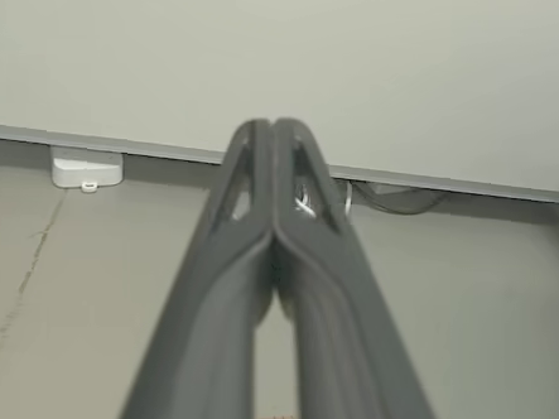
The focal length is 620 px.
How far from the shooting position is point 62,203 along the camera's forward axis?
0.815 metres

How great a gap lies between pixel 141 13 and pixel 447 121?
0.417m

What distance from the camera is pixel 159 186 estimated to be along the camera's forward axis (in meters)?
0.875

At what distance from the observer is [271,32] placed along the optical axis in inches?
28.19

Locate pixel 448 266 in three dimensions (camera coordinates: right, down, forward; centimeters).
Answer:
(23.1, 7.6, 86.1)

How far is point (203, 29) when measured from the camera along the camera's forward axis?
0.710 meters

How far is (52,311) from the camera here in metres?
0.694

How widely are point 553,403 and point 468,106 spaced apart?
14.11 inches

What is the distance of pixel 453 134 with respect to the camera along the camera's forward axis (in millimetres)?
826

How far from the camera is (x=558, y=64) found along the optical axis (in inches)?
30.00

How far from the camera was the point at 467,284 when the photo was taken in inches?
33.28

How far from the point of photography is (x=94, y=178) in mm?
846

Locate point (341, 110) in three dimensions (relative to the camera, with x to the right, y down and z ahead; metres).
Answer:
(0.082, -0.128, 0.794)

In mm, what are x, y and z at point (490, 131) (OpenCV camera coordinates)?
(287, -104, 825)
